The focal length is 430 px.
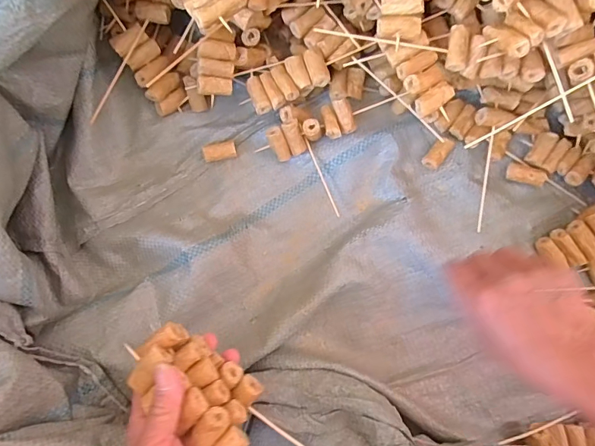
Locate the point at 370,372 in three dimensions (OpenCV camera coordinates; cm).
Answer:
(7.9, 16.4, 47.8)

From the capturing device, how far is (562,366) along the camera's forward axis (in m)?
0.317

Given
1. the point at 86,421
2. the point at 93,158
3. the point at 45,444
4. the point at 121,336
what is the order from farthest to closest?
the point at 93,158
the point at 121,336
the point at 86,421
the point at 45,444

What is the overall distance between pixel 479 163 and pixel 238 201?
0.280m

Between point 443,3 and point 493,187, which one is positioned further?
point 493,187

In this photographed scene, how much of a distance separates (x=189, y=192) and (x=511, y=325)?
1.117ft

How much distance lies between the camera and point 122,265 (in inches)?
18.51

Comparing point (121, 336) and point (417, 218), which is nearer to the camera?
point (121, 336)

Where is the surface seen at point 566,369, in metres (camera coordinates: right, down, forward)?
(0.187, 0.102, 0.316)

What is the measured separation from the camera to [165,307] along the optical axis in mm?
444

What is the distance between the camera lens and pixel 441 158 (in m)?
0.505

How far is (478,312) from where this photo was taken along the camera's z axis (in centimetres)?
35.2

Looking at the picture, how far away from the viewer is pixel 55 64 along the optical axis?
0.416 meters

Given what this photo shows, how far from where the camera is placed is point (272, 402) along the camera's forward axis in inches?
15.92

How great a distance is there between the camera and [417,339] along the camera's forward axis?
1.571 feet

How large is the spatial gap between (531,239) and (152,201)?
16.69 inches

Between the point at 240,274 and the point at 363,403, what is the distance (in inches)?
6.92

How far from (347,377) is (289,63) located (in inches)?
13.12

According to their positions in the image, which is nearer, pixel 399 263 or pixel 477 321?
pixel 477 321

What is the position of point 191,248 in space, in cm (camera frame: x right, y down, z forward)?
(-11.1, 2.7, 44.3)

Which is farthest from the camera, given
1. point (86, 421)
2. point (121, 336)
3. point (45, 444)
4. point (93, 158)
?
point (93, 158)

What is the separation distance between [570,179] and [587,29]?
0.156m

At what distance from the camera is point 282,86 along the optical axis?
0.464 metres
